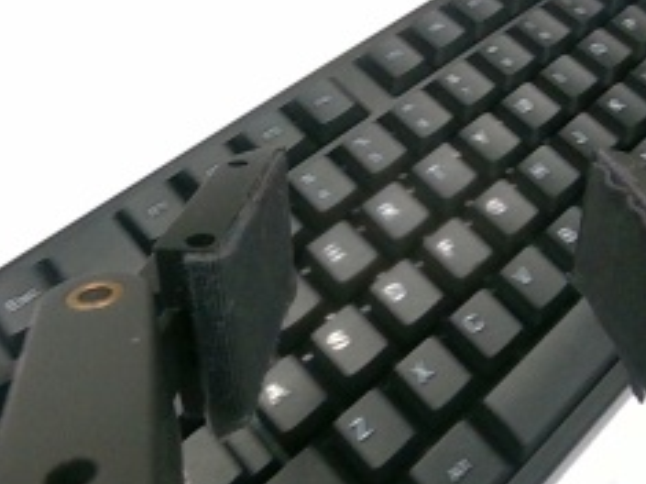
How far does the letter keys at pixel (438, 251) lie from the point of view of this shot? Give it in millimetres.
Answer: 153 millimetres.
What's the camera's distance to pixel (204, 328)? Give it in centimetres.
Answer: 8.1 centimetres.
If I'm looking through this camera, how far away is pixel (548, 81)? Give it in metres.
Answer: 0.180 metres.
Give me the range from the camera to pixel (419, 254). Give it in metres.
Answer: 0.156 metres.
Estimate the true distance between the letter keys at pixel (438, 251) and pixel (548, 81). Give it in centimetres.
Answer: 7.2 centimetres.
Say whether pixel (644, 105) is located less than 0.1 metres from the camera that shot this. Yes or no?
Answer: No.
